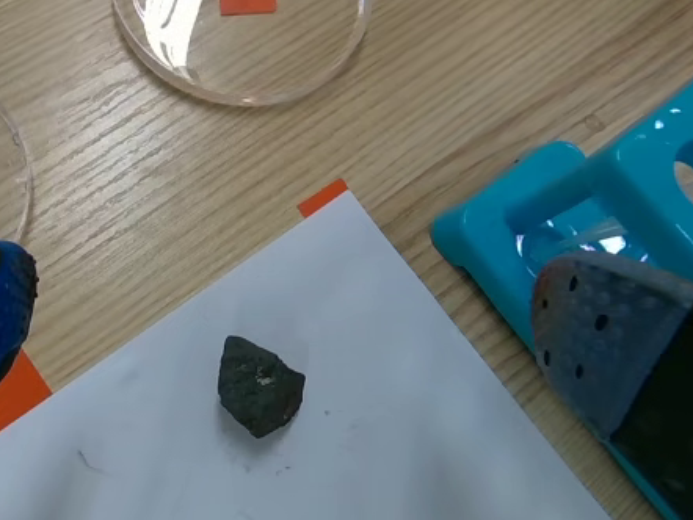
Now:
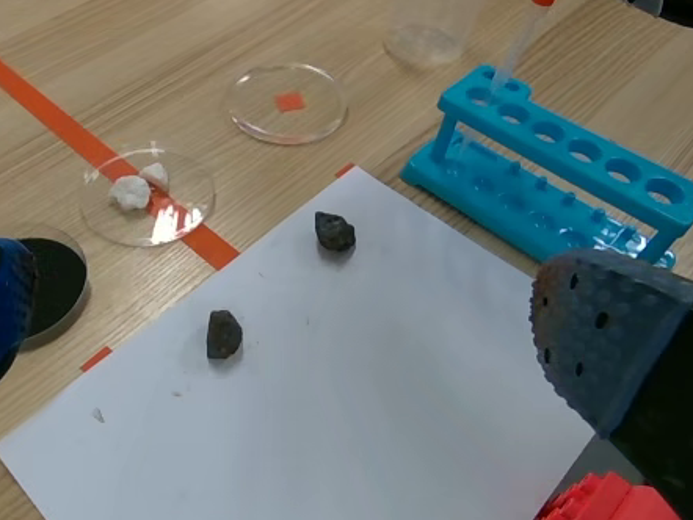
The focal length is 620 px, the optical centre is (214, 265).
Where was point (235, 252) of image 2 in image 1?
[42, 389]
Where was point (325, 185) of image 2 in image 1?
[273, 232]
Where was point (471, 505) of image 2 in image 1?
out of view
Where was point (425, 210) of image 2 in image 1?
[463, 329]
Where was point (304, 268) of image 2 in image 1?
[181, 450]
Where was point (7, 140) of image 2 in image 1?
out of view
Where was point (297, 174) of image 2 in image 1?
[220, 190]
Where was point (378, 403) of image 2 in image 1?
out of view
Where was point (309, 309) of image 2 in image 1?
out of view
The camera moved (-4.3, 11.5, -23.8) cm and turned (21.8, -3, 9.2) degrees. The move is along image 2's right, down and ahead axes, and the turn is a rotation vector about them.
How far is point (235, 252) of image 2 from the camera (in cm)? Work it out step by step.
Same point in image 1: (42, 389)
Lens distortion: small
Without the rotation = (42, 389) rotated by (-21.8, 3, -9.2) degrees = (96, 695)
Disparity in y = 695 − 252 = 443 px
Pixels from centre = 695 − 265 = 430 px
Depth = (focal length × move down − pixels from centre × move ahead) / disparity = (620 × 11.5 − 430 × (-23.8)) / 443 = (7130 − (-10234)) / 443 = 17364 / 443 = 39.2 cm
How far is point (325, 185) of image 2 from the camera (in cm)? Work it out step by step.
Same point in image 1: (273, 232)
Lens distortion: small
Without the rotation = (273, 232) rotated by (-21.8, 3, -9.2) degrees = (324, 462)
Disparity in y = 462 − 185 = 277 px
Pixels from centre = 462 − 265 = 197 px
Depth = (focal length × move down − pixels from centre × move ahead) / disparity = (620 × 11.5 − 197 × (-23.8)) / 277 = (7130 − (-4688.6)) / 277 = 11818.6 / 277 = 42.7 cm
